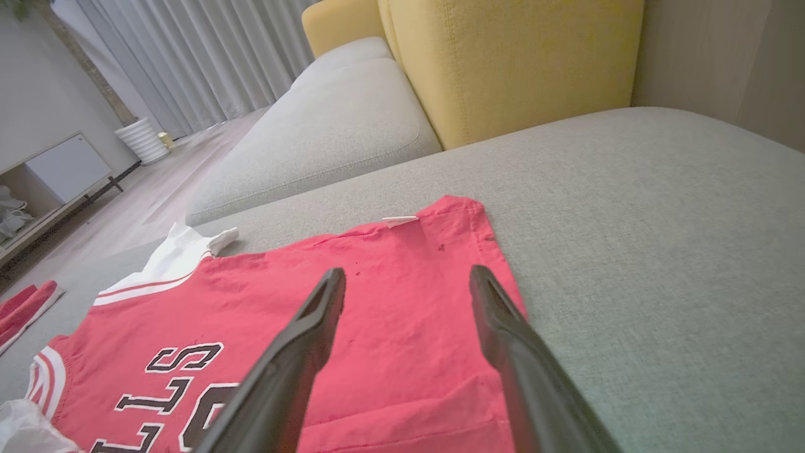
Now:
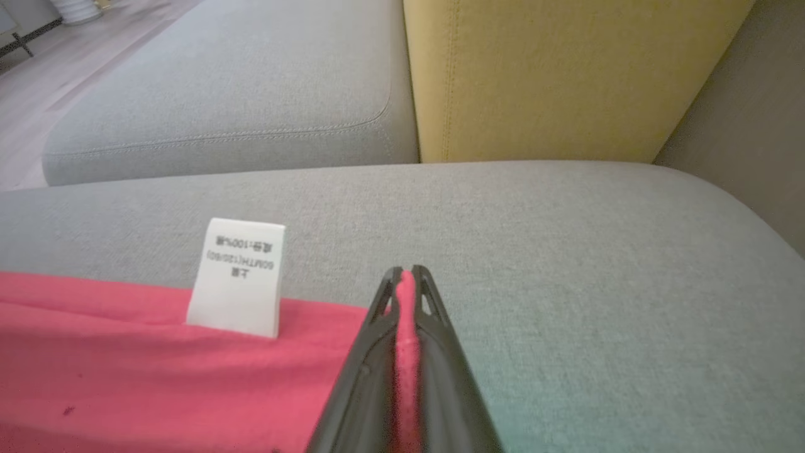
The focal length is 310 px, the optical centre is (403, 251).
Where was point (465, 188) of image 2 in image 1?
[485, 145]
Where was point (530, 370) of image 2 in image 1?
[543, 192]
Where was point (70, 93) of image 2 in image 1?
[160, 208]
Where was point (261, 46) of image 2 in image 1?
[324, 121]
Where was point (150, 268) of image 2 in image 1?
[311, 215]
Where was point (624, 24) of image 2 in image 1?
[560, 30]
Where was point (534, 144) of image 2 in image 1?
[529, 123]
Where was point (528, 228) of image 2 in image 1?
[530, 148]
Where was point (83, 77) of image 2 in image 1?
[167, 196]
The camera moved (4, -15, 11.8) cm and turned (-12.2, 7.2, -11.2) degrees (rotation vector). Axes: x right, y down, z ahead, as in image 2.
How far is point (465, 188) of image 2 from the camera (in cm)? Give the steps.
Same point in image 1: (485, 145)
Lens distortion: small
Without the rotation = (485, 145) rotated by (12.2, -7.2, 11.2) degrees = (477, 86)
Parallax in y = 86 - 188 = -102 px
Pixels from centre = 86 - 251 = -165 px
Depth = (focal length * move down - pixels from centre * move ahead) / parallax = (310 * (-15) - (-165) * 11.8) / (-102) = (-4650 - (-1947)) / (-102) = -2703 / (-102) = 26.5 cm
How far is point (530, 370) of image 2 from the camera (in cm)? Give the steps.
Same point in image 1: (543, 192)
Lens distortion: small
Without the rotation = (543, 192) rotated by (12.2, -7.2, 11.2) degrees = (520, 151)
Parallax in y = 151 - 370 = -219 px
Pixels from centre = 151 - 251 = -100 px
Depth = (focal length * move down - pixels from centre * move ahead) / parallax = (310 * (-15) - (-100) * 11.8) / (-219) = (-4650 - (-1180)) / (-219) = -3470 / (-219) = 15.8 cm
